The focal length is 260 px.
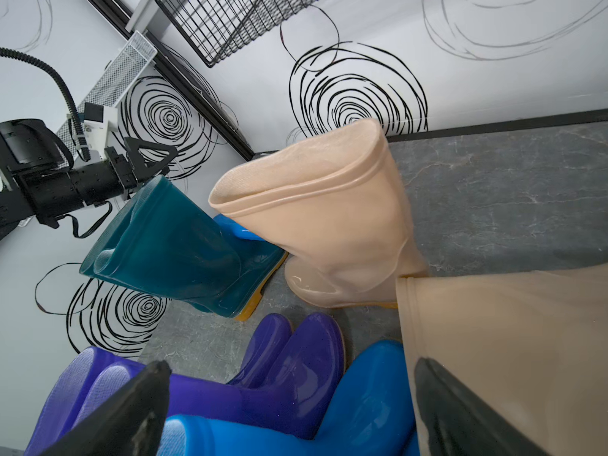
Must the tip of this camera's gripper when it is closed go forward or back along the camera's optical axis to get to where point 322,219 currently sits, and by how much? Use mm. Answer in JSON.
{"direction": "forward", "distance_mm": 116}

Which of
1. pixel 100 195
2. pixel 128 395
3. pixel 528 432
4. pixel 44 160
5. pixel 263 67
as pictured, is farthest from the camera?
pixel 263 67

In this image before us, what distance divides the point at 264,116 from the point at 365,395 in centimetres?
66.1

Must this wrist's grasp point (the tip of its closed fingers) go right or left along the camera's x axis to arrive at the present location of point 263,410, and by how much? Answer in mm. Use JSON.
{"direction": "left", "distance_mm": 40}

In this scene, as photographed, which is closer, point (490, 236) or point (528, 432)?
point (528, 432)

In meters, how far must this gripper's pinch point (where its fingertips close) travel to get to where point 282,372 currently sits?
0.284

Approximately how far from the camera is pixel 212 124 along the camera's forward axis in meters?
0.791

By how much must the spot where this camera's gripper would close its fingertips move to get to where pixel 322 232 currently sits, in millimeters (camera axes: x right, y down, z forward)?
(20, -47, 131)

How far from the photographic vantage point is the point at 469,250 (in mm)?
348

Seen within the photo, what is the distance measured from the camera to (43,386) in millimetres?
574

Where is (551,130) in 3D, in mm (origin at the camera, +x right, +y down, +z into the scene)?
(338, -124, 364)

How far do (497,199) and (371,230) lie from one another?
0.835 feet

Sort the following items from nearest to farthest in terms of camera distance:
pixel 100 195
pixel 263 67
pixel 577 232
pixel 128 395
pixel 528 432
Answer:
pixel 128 395, pixel 528 432, pixel 577 232, pixel 100 195, pixel 263 67

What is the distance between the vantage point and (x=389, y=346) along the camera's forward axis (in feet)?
1.016

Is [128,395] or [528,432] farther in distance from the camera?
[528,432]

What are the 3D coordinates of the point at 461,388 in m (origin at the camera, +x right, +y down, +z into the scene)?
(0.047, 0.044, 0.078)

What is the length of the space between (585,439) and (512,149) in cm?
32.7

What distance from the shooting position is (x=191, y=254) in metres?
0.400

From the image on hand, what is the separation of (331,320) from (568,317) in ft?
0.796

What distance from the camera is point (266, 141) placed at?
81.6cm

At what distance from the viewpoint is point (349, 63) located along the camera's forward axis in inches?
18.82

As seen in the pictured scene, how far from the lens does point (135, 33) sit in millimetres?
557

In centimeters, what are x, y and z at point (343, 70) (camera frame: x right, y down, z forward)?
(7.5, -28.4, 49.6)

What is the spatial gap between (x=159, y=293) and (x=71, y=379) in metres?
0.168

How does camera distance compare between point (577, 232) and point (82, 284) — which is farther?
point (82, 284)

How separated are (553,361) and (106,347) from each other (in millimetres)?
874

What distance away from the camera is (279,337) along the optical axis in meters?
0.396
